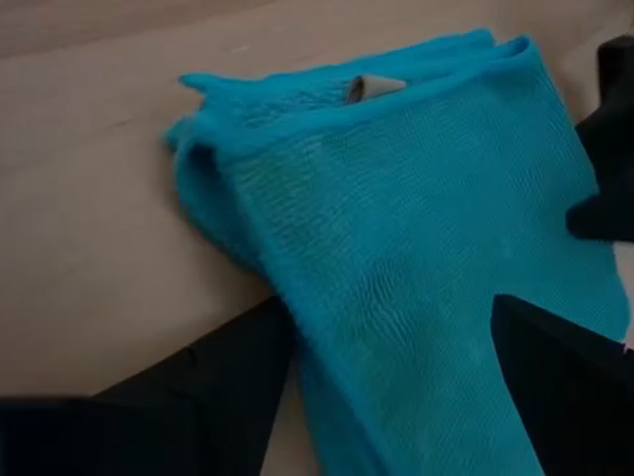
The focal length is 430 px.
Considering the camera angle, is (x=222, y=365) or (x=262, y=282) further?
(x=262, y=282)

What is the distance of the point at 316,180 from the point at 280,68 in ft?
0.10

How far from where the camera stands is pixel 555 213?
149 millimetres

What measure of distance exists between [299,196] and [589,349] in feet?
0.21

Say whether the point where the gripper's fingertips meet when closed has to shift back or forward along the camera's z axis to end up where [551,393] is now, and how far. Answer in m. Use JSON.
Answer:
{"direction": "back", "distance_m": 0.033}

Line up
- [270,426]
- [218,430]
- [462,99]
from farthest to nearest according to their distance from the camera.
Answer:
[462,99], [270,426], [218,430]

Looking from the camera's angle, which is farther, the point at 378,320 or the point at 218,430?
the point at 378,320

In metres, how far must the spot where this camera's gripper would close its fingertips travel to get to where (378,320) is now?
0.005

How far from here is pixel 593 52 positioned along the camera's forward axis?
0.652 feet

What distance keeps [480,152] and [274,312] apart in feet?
0.29

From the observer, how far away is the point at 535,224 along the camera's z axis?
144 millimetres

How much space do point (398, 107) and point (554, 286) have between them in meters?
0.09

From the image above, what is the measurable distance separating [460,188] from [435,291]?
0.113ft

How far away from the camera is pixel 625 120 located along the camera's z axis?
15.7 centimetres

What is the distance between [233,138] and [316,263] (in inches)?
1.30

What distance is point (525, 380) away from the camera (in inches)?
3.31

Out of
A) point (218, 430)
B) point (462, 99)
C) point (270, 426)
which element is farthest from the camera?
point (462, 99)

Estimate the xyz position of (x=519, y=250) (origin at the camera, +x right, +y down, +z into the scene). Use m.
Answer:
(0.069, 0.004, 0.139)

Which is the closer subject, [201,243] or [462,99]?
[201,243]

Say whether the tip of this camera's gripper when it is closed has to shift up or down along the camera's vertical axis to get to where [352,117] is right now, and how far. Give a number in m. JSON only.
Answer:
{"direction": "up", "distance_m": 0.051}

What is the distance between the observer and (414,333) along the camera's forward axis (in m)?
0.11

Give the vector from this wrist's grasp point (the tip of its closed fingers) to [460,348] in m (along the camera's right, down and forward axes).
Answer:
(0.021, 0.012, 0.012)

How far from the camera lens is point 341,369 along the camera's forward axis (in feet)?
0.32

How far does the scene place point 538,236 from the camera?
0.472 feet

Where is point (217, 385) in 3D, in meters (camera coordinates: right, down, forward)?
(-0.014, 0.022, 0.064)

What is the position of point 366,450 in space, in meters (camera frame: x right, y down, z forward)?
(0.012, 0.051, 0.102)

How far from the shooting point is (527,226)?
0.14 metres
